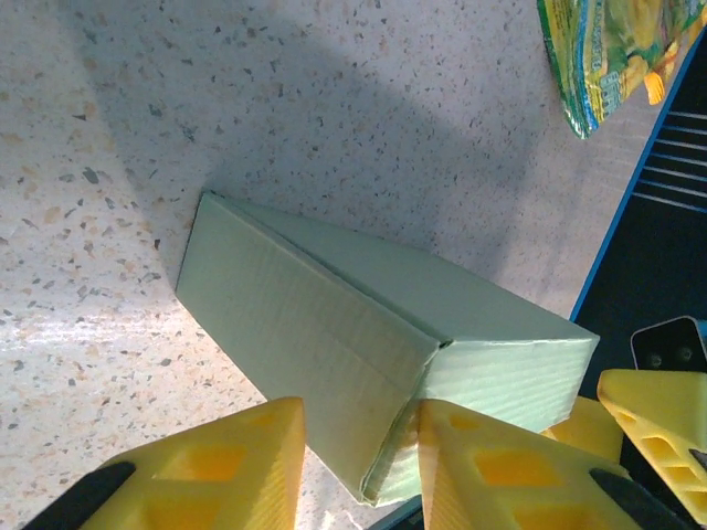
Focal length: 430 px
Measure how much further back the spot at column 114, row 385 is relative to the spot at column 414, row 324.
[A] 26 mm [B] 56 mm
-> B
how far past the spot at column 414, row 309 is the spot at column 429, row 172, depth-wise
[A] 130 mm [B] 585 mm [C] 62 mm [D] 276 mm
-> A
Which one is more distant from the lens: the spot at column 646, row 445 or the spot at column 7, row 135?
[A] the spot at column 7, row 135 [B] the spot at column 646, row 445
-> B
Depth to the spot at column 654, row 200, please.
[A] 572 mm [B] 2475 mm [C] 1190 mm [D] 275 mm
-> A
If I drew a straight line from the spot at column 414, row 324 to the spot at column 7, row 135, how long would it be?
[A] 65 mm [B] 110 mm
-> B
